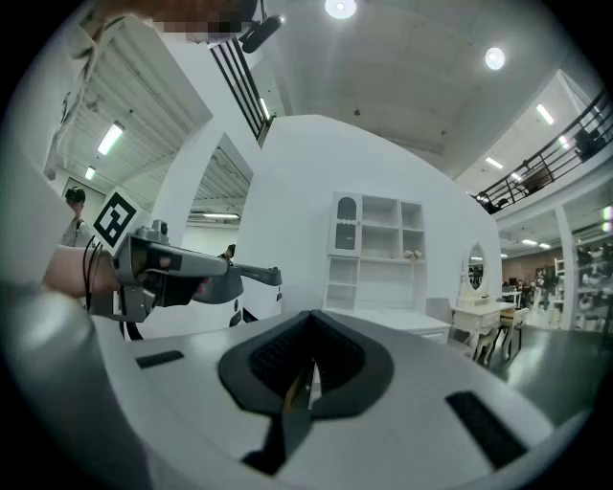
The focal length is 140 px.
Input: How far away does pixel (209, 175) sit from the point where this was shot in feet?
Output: approximately 7.7 feet
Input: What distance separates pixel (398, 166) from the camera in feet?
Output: approximately 5.3 feet
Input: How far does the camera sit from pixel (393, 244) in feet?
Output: approximately 4.5 feet
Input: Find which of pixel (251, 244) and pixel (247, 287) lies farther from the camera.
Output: pixel (251, 244)
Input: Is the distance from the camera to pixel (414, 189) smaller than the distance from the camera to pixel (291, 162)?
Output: yes
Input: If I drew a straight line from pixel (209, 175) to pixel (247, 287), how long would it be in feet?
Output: approximately 8.6 feet
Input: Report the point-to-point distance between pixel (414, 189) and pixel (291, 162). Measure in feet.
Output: approximately 5.5 feet
